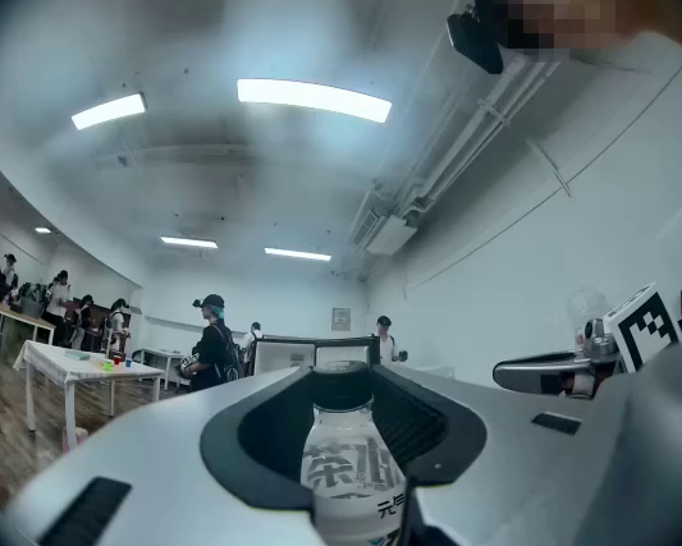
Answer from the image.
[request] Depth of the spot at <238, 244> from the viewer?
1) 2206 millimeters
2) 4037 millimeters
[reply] 2)
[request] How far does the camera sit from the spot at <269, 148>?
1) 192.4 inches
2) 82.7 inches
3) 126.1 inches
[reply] 2)
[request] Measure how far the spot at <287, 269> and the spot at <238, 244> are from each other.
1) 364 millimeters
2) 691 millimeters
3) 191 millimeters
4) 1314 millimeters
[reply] 4)
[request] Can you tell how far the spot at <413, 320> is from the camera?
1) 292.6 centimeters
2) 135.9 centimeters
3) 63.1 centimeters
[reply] 1)
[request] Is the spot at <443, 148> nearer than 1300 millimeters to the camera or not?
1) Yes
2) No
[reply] 2)
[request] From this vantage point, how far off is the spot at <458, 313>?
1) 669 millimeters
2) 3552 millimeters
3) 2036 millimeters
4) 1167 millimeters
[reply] 3)
